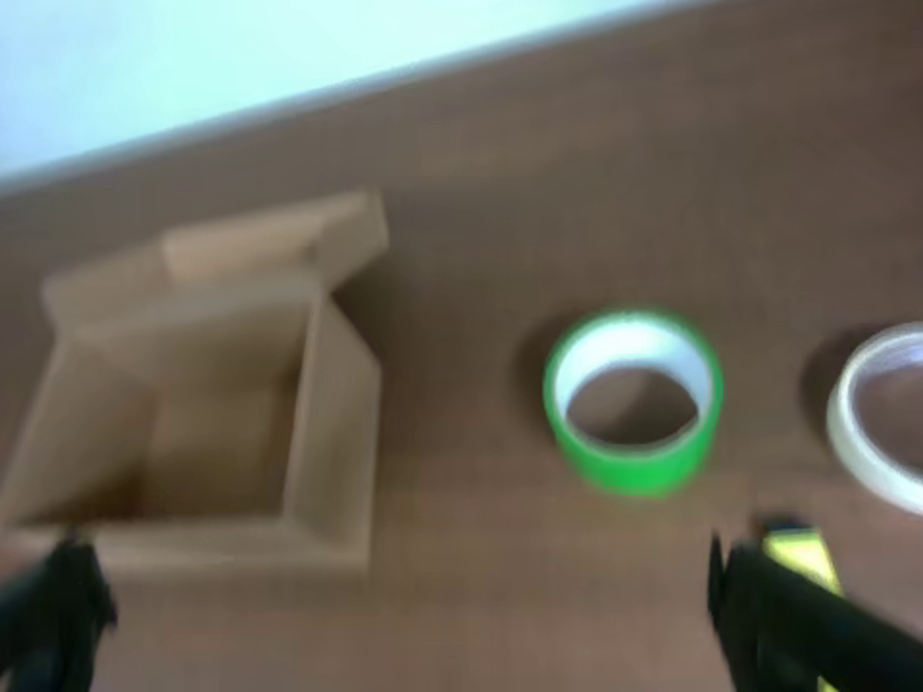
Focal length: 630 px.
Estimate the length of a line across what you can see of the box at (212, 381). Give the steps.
True span ≈ 21.1 cm
Endpoints: (44, 374), (376, 389)
Span in the image = √((376 − 44)² + (389 − 374)²) = 332 px
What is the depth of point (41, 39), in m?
0.568
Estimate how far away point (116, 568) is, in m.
0.425
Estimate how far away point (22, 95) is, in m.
0.622
